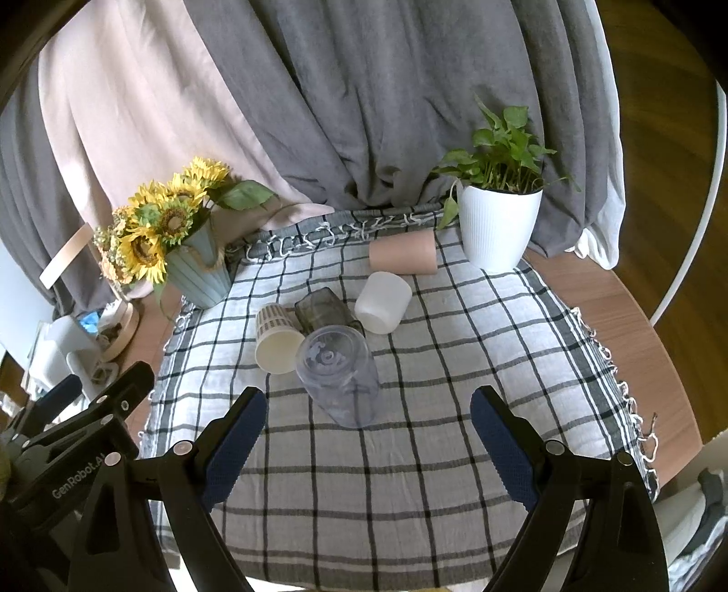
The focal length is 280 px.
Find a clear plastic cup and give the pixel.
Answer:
(339, 375)

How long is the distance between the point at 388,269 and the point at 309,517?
1.210 feet

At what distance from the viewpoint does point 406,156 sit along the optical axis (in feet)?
1.395

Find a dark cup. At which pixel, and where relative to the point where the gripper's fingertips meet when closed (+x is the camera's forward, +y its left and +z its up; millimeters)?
(321, 309), offset (246, 61, 38)

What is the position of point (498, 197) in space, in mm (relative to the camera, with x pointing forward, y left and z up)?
(326, -179, 154)

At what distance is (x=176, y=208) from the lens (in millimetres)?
322

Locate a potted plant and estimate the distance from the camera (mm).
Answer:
(498, 227), 365 mm

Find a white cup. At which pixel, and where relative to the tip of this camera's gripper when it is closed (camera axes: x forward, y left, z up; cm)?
[383,302], offset (22.8, -2.2, 4.8)

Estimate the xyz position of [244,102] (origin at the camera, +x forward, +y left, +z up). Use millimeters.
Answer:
(391, 236, 404)

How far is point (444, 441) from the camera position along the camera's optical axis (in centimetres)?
27.4

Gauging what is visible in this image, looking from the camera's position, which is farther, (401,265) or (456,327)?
(401,265)

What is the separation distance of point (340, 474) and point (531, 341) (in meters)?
0.296

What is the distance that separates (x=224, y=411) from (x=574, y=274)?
24.46 inches

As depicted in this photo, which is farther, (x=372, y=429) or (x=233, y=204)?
(x=233, y=204)

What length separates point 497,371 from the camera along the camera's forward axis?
1.042ft

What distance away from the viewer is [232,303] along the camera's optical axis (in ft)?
1.628

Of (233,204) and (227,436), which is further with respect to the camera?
(233,204)

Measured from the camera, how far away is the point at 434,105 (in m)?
0.419

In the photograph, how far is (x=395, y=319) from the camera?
1.181ft

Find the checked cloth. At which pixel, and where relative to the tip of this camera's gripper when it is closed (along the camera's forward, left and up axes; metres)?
(410, 455), offset (0.141, -0.046, -0.119)

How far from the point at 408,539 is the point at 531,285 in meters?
0.400

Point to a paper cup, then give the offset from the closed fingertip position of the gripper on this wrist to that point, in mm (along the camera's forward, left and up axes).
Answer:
(275, 337), offset (207, 114, 4)

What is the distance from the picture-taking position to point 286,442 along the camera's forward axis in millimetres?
301
